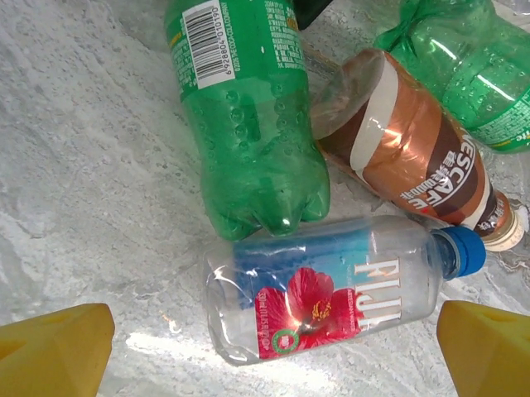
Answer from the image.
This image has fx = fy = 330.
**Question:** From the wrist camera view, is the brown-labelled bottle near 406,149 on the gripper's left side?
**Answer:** No

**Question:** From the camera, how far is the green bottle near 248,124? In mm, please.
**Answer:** Maybe 135 millimetres.

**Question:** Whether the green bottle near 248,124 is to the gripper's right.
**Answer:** No

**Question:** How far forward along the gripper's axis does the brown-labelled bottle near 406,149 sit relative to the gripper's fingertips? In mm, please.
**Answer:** 79 millimetres more.

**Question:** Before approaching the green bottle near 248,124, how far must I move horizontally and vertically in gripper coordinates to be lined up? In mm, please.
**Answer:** Shift 10 millimetres to the left and 41 millimetres up.

